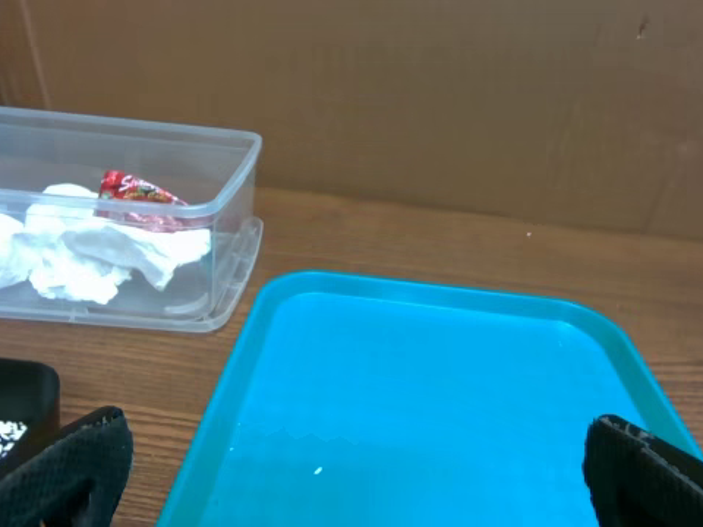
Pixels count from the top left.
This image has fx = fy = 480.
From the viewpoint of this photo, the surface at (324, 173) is 61 centimetres away.
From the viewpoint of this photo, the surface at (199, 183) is 51 centimetres away.
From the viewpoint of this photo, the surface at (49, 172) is 51 centimetres away.
